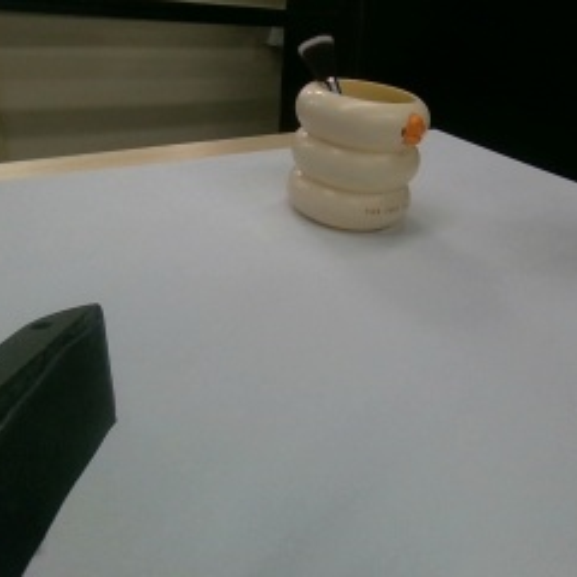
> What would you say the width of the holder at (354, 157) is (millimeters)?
Approximately 95 millimeters.
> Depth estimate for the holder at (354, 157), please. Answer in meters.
About 0.372 meters.
